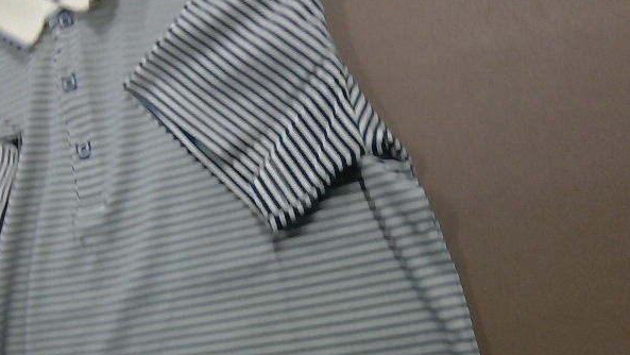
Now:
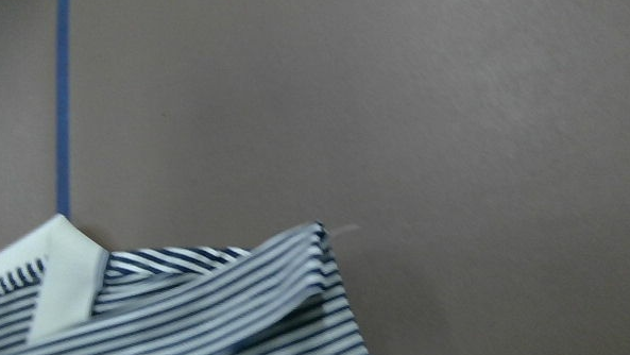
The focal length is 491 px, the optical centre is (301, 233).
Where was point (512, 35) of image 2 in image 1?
out of view
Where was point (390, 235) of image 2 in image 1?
out of view
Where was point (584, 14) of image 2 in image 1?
out of view
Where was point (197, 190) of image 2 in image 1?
out of view
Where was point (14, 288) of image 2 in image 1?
out of view
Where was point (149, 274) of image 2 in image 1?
out of view
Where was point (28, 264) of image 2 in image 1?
out of view
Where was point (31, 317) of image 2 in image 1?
out of view
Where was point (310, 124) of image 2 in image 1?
out of view
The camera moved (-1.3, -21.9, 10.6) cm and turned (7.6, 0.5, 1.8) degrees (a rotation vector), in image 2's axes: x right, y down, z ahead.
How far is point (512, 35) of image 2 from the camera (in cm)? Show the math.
Match in image 1: out of view, so can't triangulate
Depth ≈ 25.1 cm
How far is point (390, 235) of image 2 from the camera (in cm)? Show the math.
Match in image 1: out of view, so can't triangulate
Depth ≈ 24.8 cm
